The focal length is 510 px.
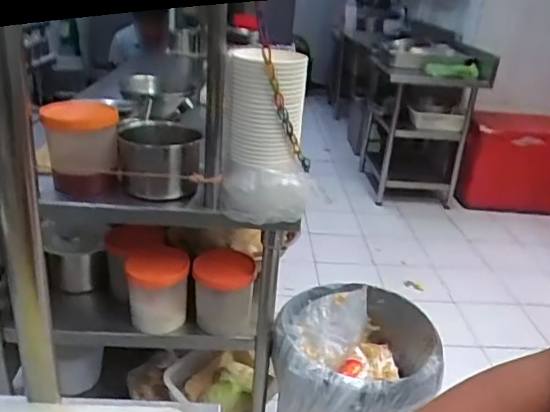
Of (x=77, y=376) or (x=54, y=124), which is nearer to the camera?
(x=54, y=124)

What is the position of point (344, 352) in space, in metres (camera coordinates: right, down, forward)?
(0.162, 0.340, 1.181)

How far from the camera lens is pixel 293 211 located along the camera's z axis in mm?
971

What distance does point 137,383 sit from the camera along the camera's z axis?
134.0 centimetres

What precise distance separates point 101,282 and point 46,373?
0.803 meters

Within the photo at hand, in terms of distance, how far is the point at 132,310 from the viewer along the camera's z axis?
1.136 m

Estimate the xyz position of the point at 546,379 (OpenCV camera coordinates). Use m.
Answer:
(0.156, 0.100, 0.293)

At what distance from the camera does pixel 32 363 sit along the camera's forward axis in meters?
0.500

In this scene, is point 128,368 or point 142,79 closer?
point 128,368

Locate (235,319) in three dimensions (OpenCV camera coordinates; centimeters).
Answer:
(-9.2, 26.7, 119.5)

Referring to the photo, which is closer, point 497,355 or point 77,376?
point 77,376

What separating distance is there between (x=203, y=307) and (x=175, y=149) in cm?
40.3

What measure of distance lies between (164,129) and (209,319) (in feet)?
1.475

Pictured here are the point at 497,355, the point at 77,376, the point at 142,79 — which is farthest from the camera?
the point at 497,355

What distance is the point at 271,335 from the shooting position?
1.144 m

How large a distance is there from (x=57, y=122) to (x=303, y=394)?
2.377ft

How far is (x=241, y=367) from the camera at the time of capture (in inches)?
55.95

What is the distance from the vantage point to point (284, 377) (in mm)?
1054

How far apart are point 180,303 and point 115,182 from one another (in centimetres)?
31.7

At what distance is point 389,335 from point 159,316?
0.603 m

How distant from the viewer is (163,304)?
3.744 ft

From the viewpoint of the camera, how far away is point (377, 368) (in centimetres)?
124.4

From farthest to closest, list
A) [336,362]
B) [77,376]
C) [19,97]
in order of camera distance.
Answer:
1. [77,376]
2. [336,362]
3. [19,97]
